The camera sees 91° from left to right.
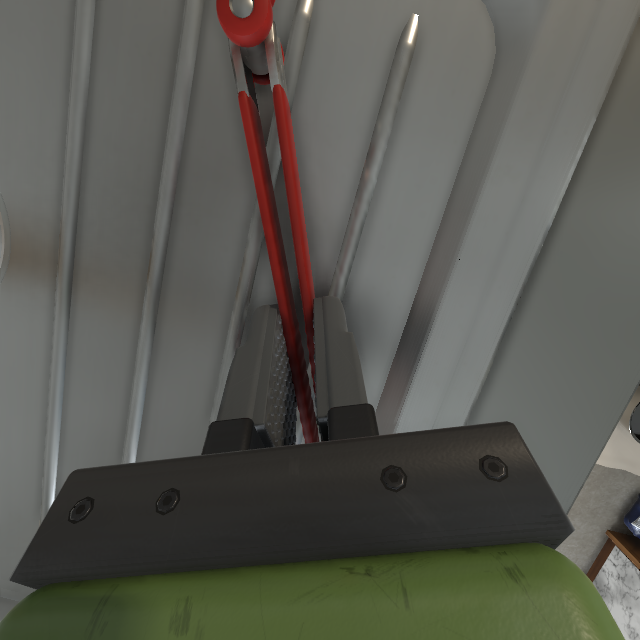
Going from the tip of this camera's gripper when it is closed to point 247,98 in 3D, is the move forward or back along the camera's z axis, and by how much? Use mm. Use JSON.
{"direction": "back", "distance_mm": 31}

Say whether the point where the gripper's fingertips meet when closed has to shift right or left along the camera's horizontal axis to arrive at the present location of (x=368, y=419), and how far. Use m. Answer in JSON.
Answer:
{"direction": "right", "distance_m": 0.018}

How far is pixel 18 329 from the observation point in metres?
0.17

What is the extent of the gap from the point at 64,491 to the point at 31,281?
146 millimetres

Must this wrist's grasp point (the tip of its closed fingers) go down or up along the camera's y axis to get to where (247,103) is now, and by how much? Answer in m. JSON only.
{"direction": "up", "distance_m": 0.076}

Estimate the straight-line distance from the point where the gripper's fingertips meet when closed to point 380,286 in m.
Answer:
0.05

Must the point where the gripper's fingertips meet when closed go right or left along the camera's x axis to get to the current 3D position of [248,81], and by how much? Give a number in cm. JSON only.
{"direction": "left", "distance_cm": 1.9}

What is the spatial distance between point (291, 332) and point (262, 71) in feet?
0.31

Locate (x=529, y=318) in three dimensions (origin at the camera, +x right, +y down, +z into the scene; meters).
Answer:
(0.104, -0.001, 0.157)

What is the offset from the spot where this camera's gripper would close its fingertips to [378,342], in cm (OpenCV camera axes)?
(3.6, 0.5, 3.1)

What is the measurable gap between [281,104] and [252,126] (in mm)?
11

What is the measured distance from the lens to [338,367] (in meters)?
0.09

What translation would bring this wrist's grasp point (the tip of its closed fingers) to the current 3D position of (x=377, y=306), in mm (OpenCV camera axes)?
(35, -14, 27)

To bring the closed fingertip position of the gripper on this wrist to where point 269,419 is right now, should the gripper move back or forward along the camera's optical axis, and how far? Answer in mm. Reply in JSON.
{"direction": "back", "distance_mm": 49}

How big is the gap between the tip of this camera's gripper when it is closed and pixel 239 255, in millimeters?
56

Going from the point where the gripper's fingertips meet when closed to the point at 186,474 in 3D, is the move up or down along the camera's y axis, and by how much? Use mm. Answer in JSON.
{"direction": "down", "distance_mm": 25}

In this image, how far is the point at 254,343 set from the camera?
0.10 meters

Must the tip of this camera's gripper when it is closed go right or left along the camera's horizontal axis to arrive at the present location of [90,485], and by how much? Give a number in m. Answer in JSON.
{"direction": "left", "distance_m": 0.041}

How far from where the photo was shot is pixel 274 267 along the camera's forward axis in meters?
0.11

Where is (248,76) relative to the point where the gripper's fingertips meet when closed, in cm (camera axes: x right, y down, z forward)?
(-1.9, -9.4, -1.8)
